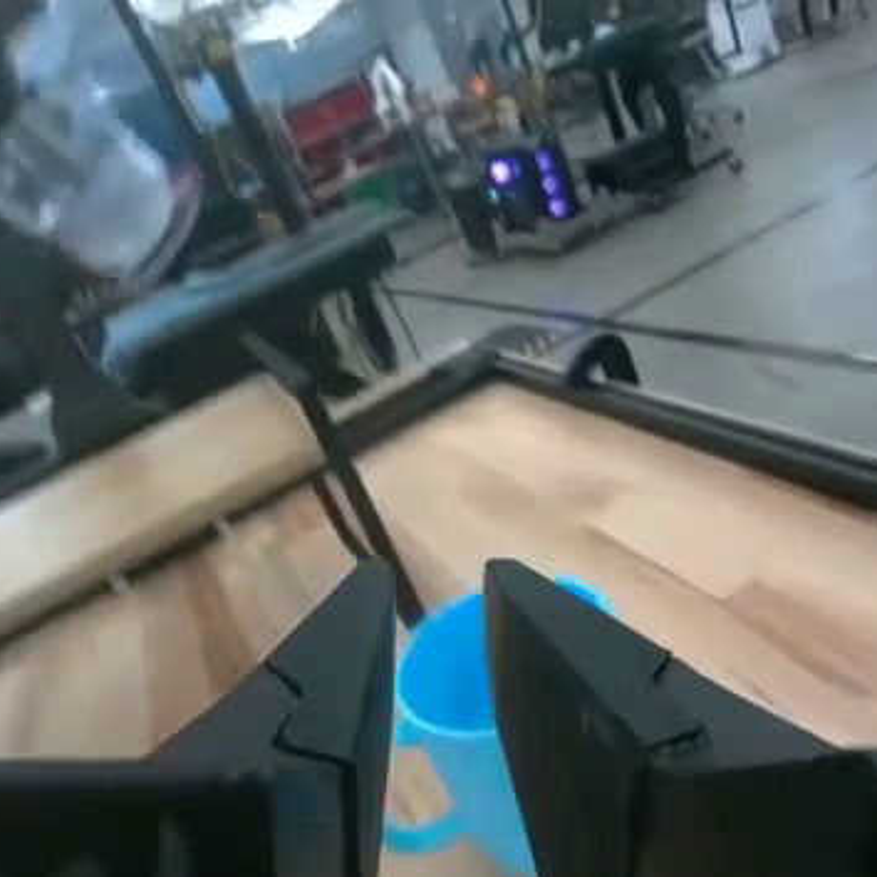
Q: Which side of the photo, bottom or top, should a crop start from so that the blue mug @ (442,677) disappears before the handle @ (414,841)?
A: top
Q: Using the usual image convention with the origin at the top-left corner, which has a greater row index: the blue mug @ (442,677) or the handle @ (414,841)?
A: the handle
